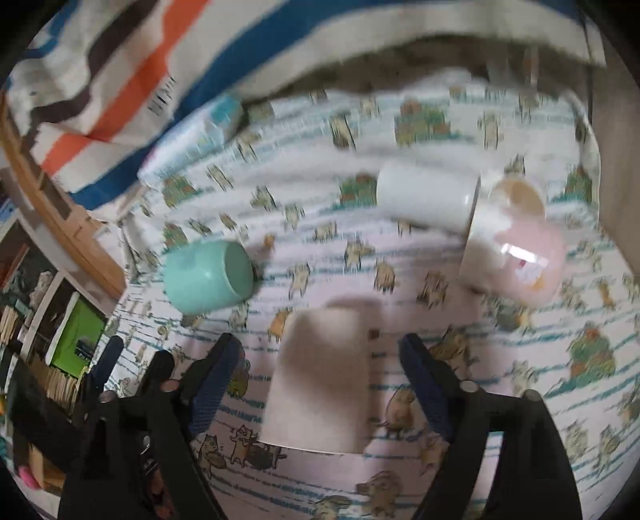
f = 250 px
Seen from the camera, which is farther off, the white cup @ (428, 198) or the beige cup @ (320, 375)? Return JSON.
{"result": "white cup"}

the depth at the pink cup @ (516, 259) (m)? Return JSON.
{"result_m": 0.143}

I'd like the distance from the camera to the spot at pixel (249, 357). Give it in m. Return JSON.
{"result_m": 0.248}

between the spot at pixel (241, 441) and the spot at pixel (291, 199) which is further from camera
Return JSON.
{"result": "spot at pixel (291, 199)"}

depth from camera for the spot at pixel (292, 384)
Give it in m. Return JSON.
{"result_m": 0.146}

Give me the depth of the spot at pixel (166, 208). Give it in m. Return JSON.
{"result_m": 0.386}

